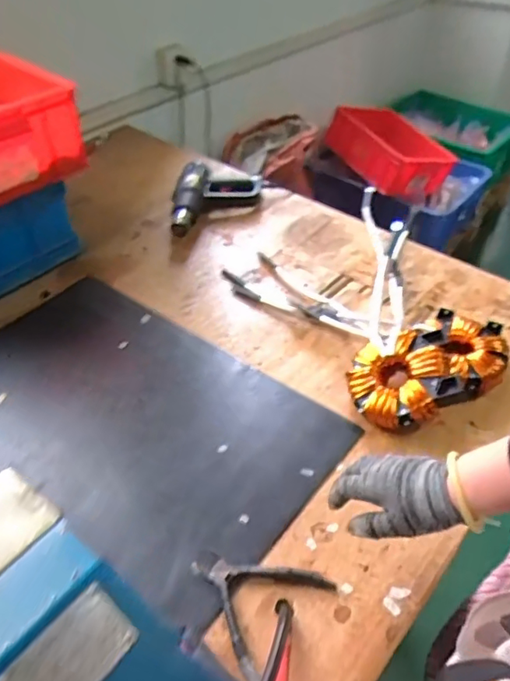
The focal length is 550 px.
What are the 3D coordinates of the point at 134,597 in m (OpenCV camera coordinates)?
(-0.087, 0.186, 0.397)

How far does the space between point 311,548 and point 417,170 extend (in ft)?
5.312

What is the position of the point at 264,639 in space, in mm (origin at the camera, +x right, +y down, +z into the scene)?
(10, 308, 565)

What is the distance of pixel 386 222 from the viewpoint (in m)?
1.952

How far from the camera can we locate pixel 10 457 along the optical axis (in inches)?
28.58

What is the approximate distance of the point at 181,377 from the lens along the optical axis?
2.706 ft

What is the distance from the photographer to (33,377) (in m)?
0.828

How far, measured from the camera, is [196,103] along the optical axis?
5.005 ft

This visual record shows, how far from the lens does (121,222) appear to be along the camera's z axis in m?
1.121

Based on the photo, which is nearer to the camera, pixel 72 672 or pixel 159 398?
pixel 72 672

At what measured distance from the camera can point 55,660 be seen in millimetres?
359

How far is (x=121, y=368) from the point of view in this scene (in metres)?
0.837

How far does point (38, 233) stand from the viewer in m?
0.956

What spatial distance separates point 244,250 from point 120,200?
1.101 feet

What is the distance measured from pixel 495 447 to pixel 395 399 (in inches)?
10.27

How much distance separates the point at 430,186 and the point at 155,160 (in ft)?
3.661

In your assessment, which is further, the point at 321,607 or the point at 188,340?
the point at 188,340

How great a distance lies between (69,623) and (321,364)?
21.16 inches

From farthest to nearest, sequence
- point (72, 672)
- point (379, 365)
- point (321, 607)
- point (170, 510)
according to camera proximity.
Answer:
point (379, 365) → point (170, 510) → point (321, 607) → point (72, 672)

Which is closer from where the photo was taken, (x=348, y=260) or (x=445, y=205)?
(x=348, y=260)

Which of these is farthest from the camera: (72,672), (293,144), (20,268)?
(293,144)

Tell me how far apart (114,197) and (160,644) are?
98.4cm

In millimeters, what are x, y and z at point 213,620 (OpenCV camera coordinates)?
(-44, 296, 580)
